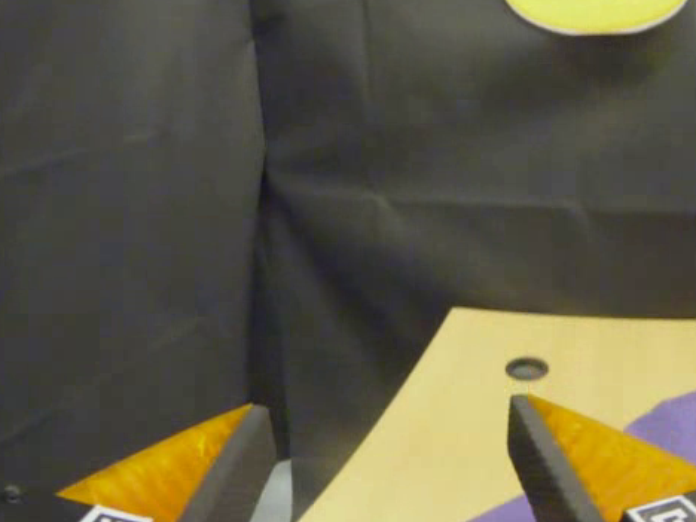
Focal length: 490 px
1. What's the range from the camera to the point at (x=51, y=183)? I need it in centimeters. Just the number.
67.8
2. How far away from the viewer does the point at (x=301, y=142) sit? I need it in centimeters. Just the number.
102.6
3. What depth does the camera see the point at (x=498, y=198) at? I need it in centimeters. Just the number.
81.3
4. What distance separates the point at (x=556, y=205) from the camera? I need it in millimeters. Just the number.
752
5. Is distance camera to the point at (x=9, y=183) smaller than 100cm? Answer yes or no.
Yes
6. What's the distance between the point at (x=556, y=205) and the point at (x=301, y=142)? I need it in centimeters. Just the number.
57.4
